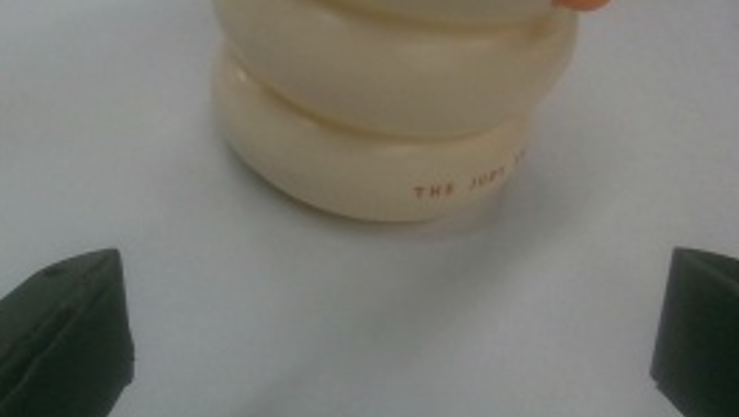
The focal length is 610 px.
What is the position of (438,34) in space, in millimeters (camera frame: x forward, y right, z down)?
(140, 15, -39)

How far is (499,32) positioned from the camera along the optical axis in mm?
144

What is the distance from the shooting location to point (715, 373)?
8.2 cm

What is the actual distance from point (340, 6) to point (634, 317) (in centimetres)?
12.3

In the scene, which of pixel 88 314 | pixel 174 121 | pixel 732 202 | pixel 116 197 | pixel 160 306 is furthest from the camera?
pixel 732 202

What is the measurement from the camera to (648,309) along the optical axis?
0.610 feet

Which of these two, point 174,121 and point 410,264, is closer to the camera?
point 410,264

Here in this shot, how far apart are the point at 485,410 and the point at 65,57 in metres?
0.18

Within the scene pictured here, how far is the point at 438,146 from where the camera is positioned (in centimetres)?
16.2

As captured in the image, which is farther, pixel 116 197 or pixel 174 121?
pixel 174 121

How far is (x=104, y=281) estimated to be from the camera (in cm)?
8.1

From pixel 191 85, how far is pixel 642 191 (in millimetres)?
166

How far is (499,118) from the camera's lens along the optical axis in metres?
0.16

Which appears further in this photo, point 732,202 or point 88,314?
point 732,202

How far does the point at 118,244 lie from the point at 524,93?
0.12m

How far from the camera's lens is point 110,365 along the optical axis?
0.08 meters

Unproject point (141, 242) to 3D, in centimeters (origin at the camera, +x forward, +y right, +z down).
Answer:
(16.5, -6.4, 0.9)

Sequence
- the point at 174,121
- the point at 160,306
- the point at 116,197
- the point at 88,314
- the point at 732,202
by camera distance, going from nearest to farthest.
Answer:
the point at 88,314 < the point at 160,306 < the point at 116,197 < the point at 174,121 < the point at 732,202

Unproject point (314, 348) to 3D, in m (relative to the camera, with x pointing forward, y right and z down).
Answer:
(0.154, -0.014, 0.036)

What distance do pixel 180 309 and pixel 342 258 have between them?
1.89 inches

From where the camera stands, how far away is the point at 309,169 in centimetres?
16.5

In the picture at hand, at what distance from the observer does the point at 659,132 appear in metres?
0.25

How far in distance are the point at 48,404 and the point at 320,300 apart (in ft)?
0.33
